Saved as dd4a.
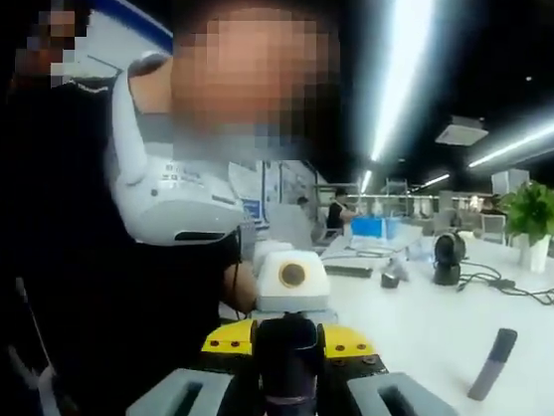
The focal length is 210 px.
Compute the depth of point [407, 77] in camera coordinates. It's 174.2 centimetres away.
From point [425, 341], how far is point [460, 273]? Around 32.2 centimetres, point to point.
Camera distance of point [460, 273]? Roughly 38.4 centimetres from the viewpoint.
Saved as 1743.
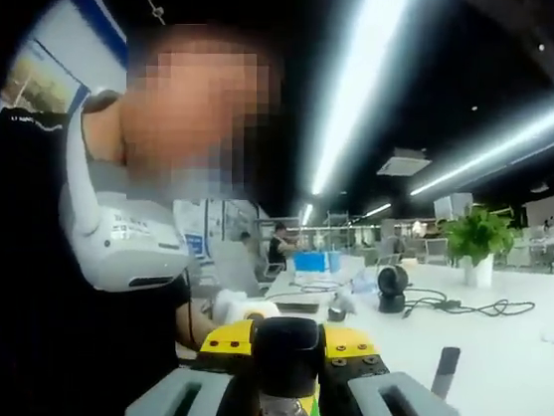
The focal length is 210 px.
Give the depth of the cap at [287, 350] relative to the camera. Depth: 7.4 centimetres.
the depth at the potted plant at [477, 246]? 48.3 centimetres or so.
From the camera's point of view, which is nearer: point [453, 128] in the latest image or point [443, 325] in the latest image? Point [443, 325] in the latest image, I think.
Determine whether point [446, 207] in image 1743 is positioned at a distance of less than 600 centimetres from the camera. Yes.
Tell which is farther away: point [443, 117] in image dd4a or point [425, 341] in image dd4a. Point [443, 117] in image dd4a is farther.
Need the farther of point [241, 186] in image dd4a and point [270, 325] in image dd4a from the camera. My answer is point [241, 186] in image dd4a.
